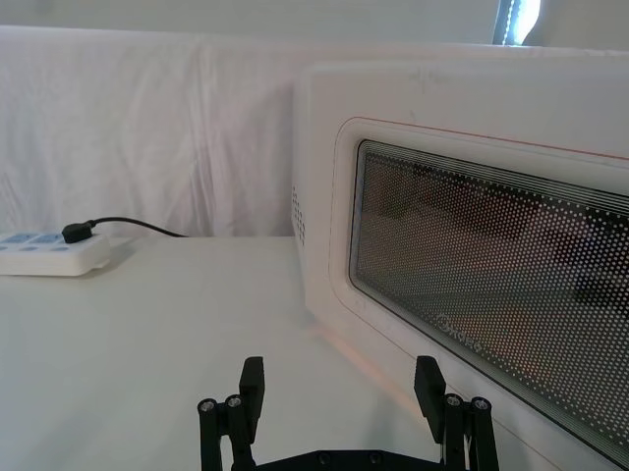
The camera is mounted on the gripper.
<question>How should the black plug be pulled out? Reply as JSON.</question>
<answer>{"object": "black plug", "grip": "hold the plug body, not the cord", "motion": "pull straight out of the socket", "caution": "it may be live, so avoid touching the metal prongs"}</answer>
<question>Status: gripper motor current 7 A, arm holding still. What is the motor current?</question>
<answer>The gripper motor current is 7 A.</answer>
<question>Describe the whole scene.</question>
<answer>A white microwave with a dark, dotted door window stands on the right of a white surface. On the left, a black plug with a cord sits in a white power strip, with a white cloth hanging behind. The two black fingers of a gripper reach in from the bottom edge.</answer>
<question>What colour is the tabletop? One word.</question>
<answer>White</answer>
<question>From the camera's point of view, is the white power strip located at x=49, y=253 or the point at x=63, y=410 farther away?</question>
<answer>white power strip located at x=49, y=253</answer>
